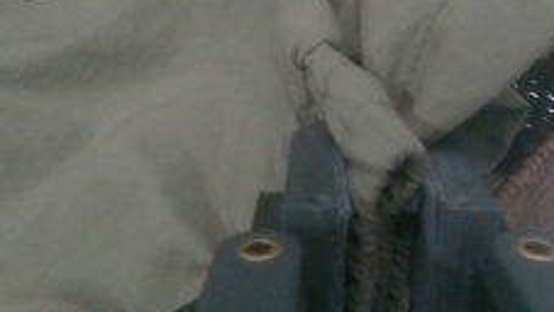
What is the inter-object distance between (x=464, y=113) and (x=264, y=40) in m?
0.094

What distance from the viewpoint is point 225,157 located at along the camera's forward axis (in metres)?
0.168

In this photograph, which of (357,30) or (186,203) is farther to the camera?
(186,203)

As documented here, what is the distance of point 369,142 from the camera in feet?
0.285

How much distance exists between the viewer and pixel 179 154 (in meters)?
0.174

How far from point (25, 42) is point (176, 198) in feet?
0.311

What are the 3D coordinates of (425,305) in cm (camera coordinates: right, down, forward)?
(2.2, 2.2, 7.9)

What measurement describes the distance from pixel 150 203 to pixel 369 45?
0.093 metres

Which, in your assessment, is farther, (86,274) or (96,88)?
(96,88)

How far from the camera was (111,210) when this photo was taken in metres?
0.173

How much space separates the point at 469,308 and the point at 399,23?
0.054 m

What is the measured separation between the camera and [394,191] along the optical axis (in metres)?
0.086

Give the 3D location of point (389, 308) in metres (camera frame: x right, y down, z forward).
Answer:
(0.020, 0.026, 0.092)

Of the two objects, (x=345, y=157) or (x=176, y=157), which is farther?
(x=176, y=157)

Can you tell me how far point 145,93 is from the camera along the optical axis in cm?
19.1

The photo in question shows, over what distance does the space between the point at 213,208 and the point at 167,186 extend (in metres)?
0.017

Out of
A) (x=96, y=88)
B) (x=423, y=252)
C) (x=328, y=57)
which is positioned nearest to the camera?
(x=423, y=252)

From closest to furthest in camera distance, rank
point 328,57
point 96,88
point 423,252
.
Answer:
point 423,252 < point 328,57 < point 96,88

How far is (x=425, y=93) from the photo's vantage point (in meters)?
0.092

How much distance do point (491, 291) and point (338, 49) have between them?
0.061 meters

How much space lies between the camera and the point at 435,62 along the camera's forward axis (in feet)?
0.304

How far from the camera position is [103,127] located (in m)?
0.191

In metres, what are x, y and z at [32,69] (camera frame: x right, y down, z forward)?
(-0.090, -0.033, 0.204)
